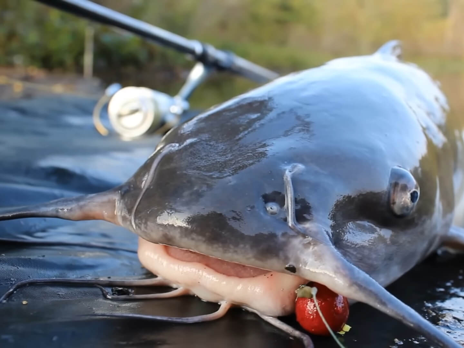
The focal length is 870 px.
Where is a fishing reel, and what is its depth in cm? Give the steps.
Position in the image: (145, 106)
Edge pixels: (95, 124), (210, 72)
Apparent span = √((210 − 95)² + (124 − 72)²) = 126 px
Real span ≈ 11.0 cm
Depth = focal length × real span ÷ apparent span = 870 × 11.0 ÷ 126 = 76.0 cm
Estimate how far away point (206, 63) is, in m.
0.874
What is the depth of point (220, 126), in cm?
35.1
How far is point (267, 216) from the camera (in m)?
0.307
